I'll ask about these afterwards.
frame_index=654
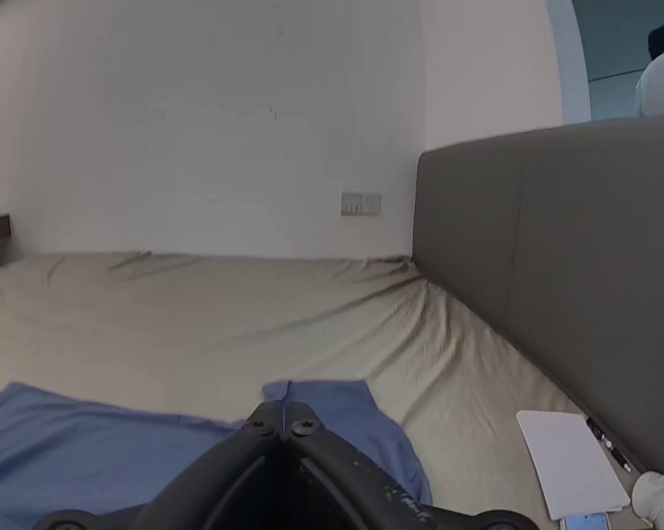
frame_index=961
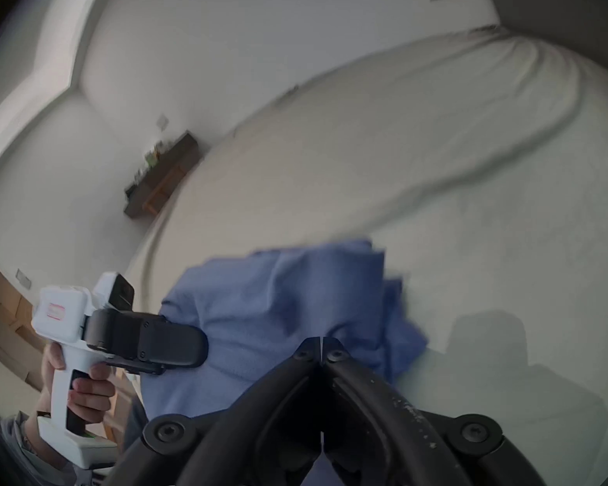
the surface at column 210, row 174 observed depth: 80.0 cm
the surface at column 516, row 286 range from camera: 9.5 cm
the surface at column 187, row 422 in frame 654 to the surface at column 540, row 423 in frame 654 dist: 54.9 cm
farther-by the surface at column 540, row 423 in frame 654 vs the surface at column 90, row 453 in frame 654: 11.6 cm
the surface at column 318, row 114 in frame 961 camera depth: 50.1 cm
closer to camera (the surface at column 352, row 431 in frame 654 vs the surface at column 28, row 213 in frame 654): the surface at column 352, row 431 in frame 654
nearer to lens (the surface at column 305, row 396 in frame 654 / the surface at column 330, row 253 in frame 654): the surface at column 305, row 396 in frame 654
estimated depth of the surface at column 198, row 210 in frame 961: 57.7 cm
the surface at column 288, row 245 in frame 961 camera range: 25.2 cm
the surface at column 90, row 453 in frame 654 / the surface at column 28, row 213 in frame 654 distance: 171.3 cm
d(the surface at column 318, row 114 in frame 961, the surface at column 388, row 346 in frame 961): 54.8 cm
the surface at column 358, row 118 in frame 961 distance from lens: 35.5 cm
